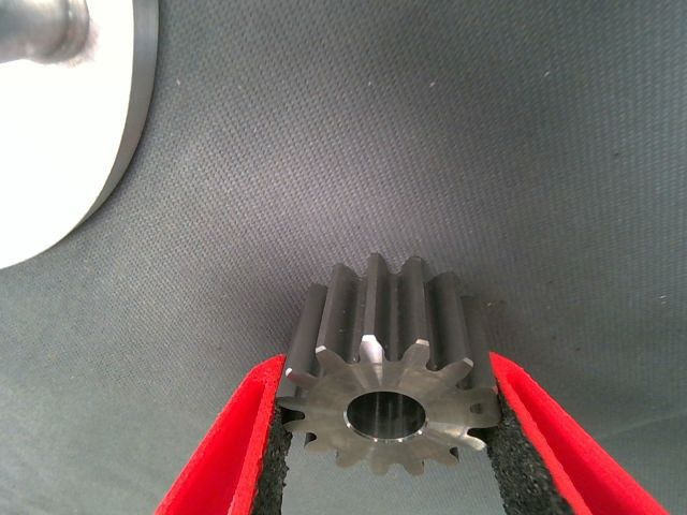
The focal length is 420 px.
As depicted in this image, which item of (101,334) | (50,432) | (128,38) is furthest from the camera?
(50,432)

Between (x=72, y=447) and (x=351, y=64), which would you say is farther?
(x=72, y=447)

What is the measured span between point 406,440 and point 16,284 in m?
0.10

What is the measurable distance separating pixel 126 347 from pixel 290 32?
9.0 cm

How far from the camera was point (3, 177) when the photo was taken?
79 millimetres

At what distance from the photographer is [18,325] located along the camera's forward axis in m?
0.11

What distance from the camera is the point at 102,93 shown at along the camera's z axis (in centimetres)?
6.9

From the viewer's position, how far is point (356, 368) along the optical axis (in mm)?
74

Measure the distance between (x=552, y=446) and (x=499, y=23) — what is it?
0.07 meters

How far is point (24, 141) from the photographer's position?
0.07 metres

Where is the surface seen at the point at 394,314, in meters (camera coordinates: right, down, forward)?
(0.009, 0.010, 0.081)

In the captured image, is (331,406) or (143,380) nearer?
(331,406)

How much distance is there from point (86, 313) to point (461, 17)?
0.353 ft

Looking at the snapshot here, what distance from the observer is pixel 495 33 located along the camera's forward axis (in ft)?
0.22

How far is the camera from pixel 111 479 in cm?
14.6

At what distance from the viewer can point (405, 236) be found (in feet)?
0.28

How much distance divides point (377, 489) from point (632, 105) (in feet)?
0.43

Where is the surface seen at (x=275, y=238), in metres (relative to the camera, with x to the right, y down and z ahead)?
(-0.015, -0.006, 0.089)

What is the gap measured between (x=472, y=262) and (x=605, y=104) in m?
0.04

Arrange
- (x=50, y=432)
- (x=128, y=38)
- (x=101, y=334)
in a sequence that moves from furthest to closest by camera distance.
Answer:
(x=50, y=432) → (x=101, y=334) → (x=128, y=38)

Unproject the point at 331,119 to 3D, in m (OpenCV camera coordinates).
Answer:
(-0.003, -0.027, 0.075)

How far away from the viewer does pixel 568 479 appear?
0.06 meters
